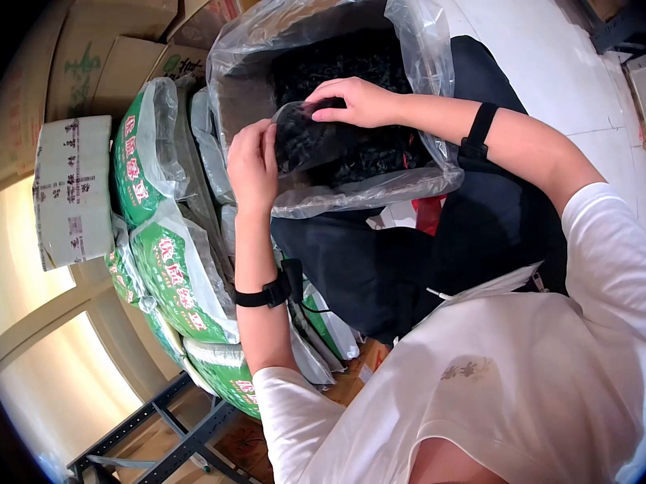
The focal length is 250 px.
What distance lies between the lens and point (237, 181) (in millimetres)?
309

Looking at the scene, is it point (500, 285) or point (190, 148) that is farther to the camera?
point (190, 148)

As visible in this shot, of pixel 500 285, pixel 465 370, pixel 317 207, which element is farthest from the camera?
pixel 317 207

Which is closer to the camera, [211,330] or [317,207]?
[317,207]

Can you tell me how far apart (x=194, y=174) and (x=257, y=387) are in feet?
1.761

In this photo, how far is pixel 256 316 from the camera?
0.330 m

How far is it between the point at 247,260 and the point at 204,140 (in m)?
0.488

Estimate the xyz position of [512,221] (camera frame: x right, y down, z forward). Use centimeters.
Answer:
(27.6, -3.0, 28.5)

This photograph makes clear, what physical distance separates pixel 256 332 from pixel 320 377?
1.900ft

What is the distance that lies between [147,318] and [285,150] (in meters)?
1.143

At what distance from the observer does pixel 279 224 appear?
0.565 m

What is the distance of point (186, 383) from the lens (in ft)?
3.878

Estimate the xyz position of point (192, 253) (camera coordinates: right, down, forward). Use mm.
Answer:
(-302, 27, 518)

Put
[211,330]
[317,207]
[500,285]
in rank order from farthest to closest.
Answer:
[211,330]
[317,207]
[500,285]

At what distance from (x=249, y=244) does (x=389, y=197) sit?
0.217m

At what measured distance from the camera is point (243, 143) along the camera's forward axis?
11.21 inches

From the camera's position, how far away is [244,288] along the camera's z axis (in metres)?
0.339

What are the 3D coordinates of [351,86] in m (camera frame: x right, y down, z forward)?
(0.034, -0.211, 0.286)

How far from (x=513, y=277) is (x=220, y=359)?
713 millimetres

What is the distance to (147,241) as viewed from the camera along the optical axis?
1.912 ft

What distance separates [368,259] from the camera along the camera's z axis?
0.475 meters

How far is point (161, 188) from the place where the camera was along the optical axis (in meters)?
0.509

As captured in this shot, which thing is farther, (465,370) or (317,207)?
(317,207)
